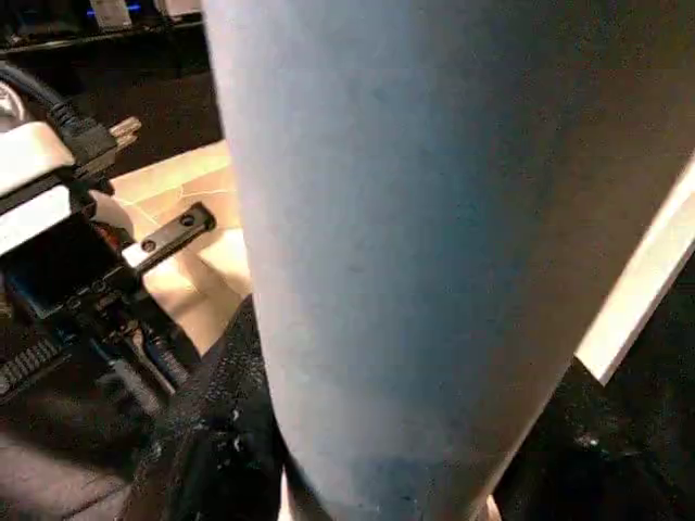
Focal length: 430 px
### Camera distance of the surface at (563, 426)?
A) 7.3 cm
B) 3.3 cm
A

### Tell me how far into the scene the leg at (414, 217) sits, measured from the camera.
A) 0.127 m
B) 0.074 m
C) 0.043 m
C

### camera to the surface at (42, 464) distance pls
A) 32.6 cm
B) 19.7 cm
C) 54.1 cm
B

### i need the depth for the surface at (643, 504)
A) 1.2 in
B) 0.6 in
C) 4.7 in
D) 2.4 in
D

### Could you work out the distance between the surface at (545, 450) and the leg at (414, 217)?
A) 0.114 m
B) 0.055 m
B

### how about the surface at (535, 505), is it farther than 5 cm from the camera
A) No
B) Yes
B

